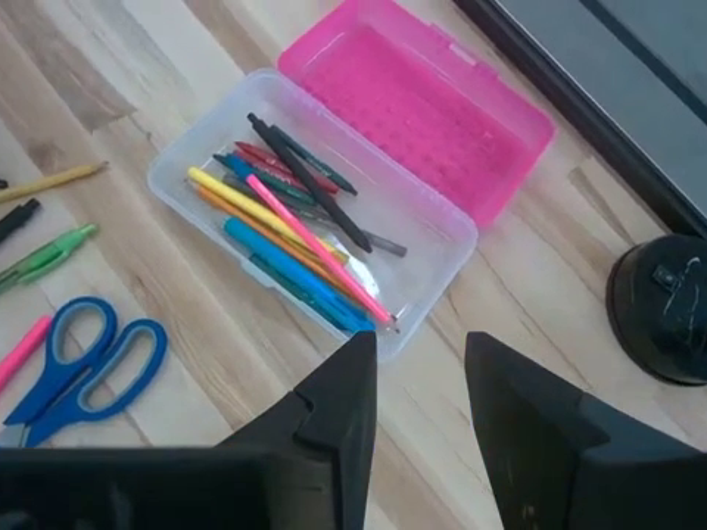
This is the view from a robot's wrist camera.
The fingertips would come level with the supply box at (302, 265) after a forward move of 0.24 metres.
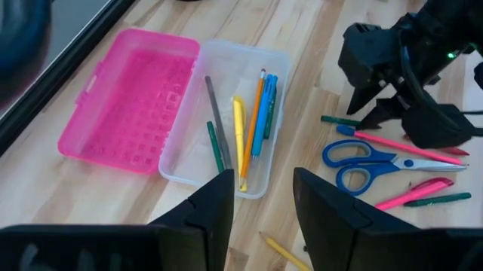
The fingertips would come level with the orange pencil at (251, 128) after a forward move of 0.22 metres.
